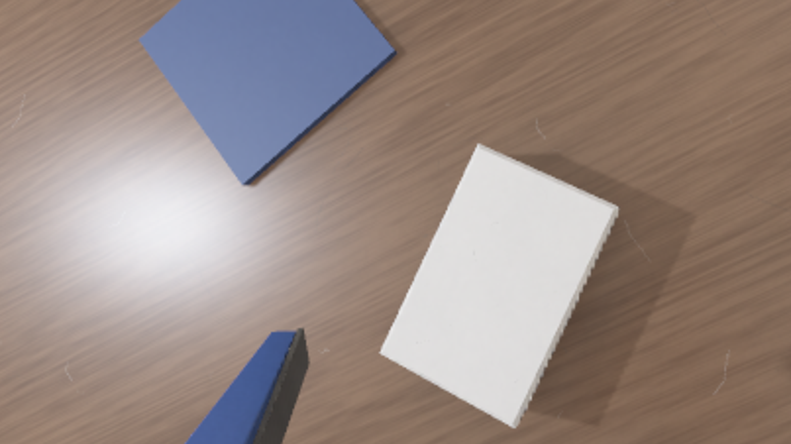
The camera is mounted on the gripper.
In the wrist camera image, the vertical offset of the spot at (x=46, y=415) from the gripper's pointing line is 4 in down.
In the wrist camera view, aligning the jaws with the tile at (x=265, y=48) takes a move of 3 in to the left and 1 in up.
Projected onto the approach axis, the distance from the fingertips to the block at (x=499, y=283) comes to 2 in.
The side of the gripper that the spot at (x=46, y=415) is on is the left.
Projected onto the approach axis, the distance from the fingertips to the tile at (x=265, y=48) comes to 5 in.
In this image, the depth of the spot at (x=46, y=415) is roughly 8 in.
